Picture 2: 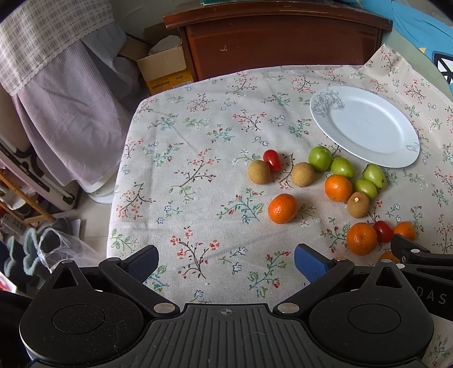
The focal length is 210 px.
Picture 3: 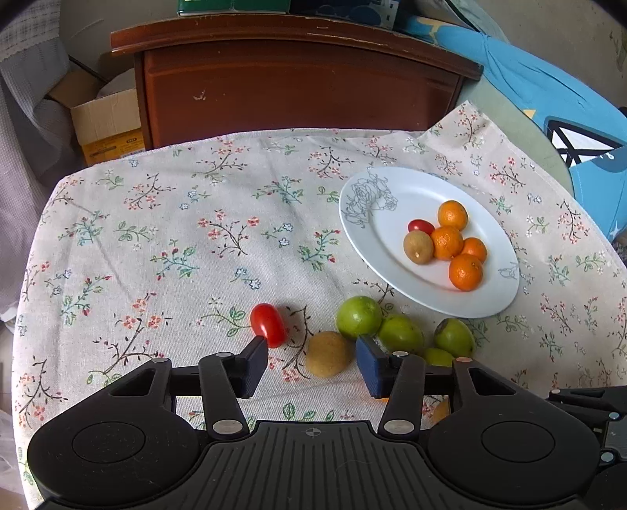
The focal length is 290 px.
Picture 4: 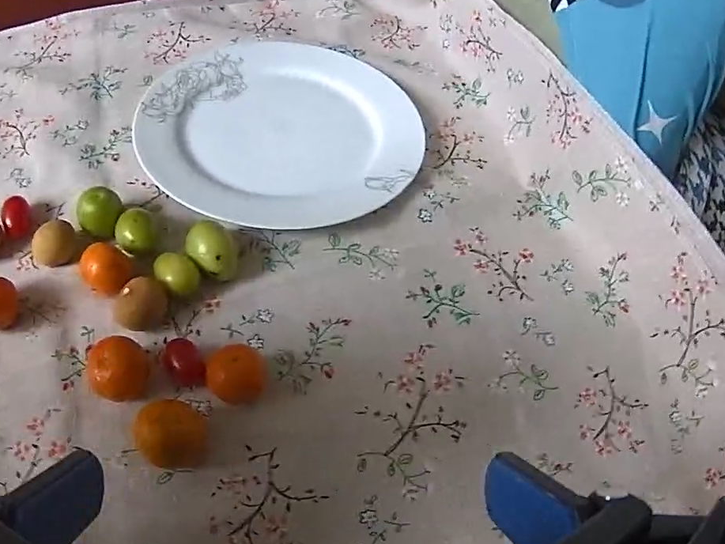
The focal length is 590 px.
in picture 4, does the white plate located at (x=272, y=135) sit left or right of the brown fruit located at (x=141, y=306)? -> right
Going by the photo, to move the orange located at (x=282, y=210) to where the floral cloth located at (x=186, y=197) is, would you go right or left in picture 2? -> left
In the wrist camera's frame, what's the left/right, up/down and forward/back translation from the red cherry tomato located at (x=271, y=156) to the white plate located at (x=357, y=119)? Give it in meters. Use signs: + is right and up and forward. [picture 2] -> (0.164, 0.079, 0.035)
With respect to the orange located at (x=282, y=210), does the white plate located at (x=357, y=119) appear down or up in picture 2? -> up
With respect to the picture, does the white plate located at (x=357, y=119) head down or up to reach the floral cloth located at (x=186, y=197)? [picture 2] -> down
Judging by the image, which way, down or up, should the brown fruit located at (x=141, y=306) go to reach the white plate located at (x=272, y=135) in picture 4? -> up
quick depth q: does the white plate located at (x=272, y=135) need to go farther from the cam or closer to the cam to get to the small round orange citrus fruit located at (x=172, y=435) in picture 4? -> closer
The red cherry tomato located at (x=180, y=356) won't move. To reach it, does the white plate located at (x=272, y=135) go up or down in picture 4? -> down
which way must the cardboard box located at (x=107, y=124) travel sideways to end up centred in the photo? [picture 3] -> right
